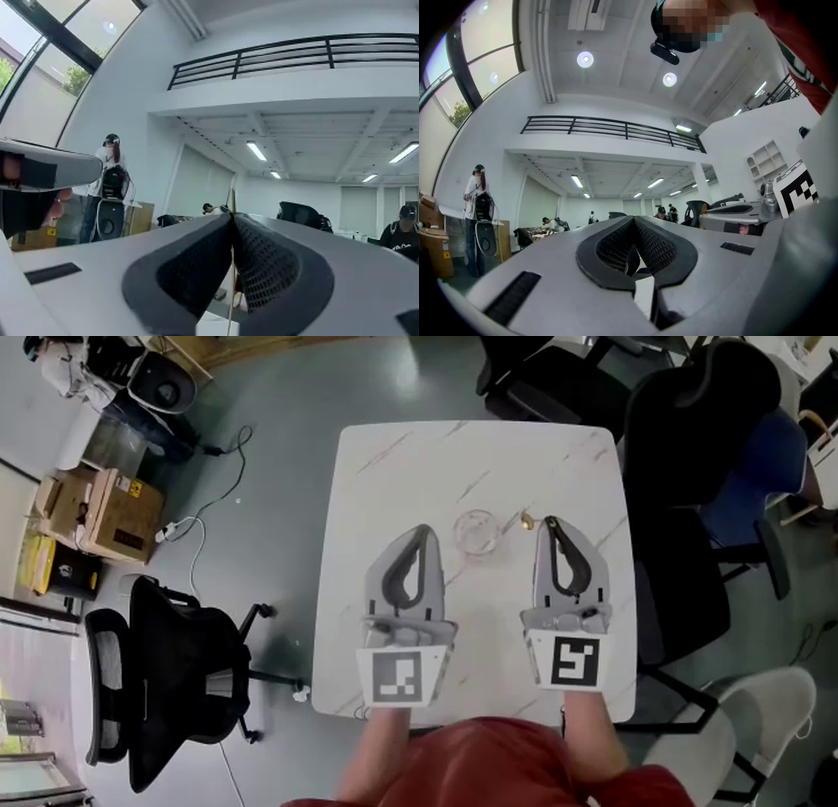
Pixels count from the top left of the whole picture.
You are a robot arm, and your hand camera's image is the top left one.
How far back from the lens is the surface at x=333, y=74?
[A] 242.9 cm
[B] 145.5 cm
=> [B] 145.5 cm
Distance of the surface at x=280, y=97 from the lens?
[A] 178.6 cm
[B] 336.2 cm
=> [A] 178.6 cm
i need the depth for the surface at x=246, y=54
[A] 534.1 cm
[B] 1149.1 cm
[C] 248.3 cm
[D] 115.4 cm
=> [C] 248.3 cm
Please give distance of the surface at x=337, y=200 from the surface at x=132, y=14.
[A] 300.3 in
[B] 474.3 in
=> [A] 300.3 in
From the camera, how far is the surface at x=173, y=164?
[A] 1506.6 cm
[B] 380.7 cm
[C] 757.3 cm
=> [B] 380.7 cm
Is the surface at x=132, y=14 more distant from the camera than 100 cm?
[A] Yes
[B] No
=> [A] Yes
